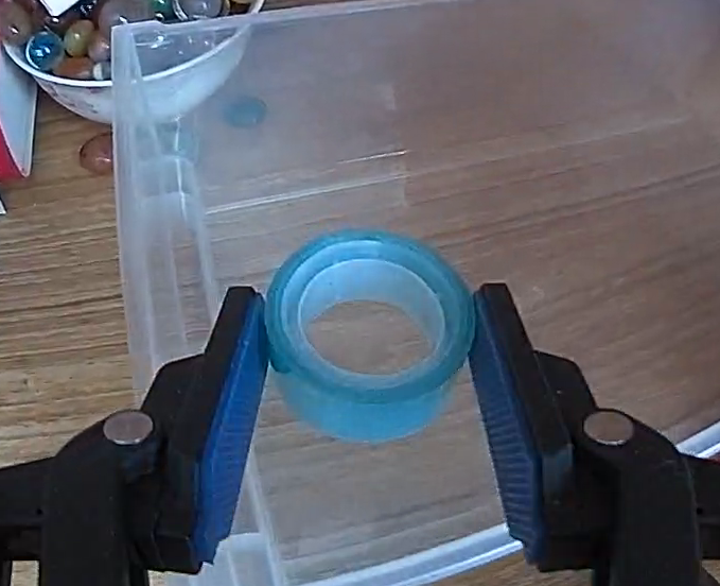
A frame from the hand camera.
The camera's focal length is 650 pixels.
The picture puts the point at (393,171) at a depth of 10 inches.
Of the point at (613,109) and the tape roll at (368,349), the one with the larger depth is the point at (613,109).
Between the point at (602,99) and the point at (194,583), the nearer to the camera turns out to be the point at (194,583).
